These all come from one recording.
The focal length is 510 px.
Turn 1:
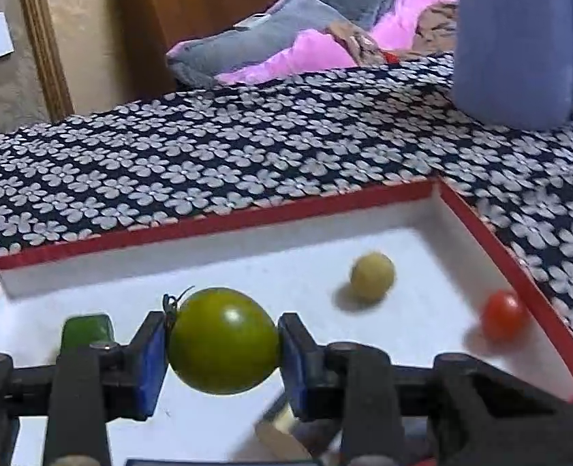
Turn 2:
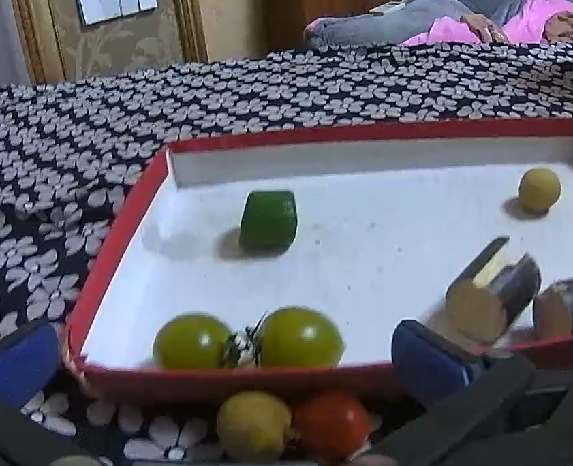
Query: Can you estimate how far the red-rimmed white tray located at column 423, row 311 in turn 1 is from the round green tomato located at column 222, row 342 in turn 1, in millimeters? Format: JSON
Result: {"value_mm": 185}
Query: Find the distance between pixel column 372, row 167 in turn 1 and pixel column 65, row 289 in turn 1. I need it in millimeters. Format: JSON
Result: {"value_mm": 273}
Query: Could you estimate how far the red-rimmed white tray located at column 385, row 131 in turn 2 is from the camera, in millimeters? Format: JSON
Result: {"value_mm": 328}
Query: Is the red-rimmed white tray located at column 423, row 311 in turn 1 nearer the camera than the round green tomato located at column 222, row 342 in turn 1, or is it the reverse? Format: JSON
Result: {"value": "round green tomato"}
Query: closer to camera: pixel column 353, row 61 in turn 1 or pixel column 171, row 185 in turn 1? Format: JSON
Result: {"value": "pixel column 171, row 185 in turn 1"}
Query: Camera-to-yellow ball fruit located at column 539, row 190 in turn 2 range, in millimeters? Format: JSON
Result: {"value_mm": 277}
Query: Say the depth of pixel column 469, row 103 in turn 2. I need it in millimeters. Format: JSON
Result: {"value_mm": 456}
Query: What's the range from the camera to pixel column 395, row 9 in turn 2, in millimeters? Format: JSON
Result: {"value_mm": 1323}
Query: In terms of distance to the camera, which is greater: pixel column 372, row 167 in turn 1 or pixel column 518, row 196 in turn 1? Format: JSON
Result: {"value": "pixel column 372, row 167 in turn 1"}
